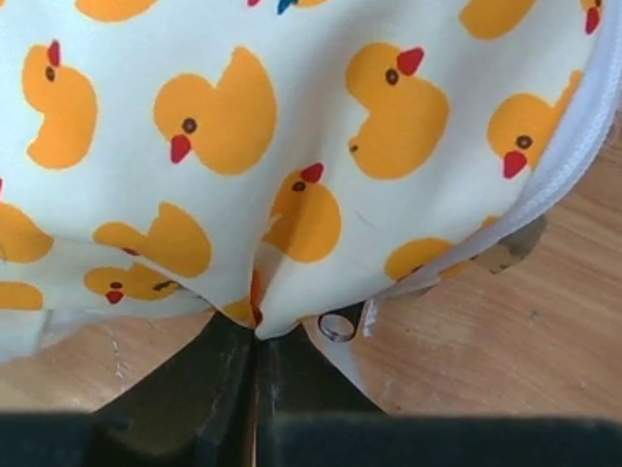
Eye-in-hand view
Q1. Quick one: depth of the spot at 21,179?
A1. about 8.8 centimeters

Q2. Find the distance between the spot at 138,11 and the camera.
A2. about 7.9 centimeters

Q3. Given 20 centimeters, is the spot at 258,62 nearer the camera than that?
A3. yes

